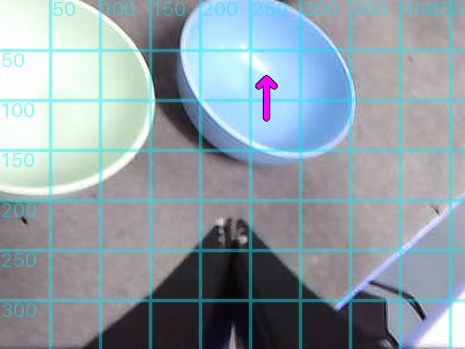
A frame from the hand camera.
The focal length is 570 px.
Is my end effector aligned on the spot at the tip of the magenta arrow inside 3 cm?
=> no
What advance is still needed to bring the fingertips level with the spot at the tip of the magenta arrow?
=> about 33.2 cm
